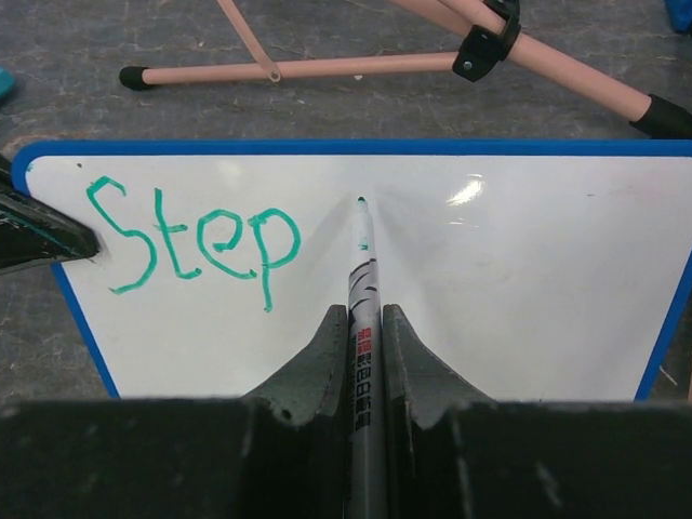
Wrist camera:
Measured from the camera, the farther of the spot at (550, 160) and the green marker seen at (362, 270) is the spot at (550, 160).
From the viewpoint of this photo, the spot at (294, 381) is 3 inches away.
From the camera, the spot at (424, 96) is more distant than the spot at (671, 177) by 9 inches.
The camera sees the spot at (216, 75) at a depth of 16 inches.
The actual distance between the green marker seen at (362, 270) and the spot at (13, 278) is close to 15 inches.
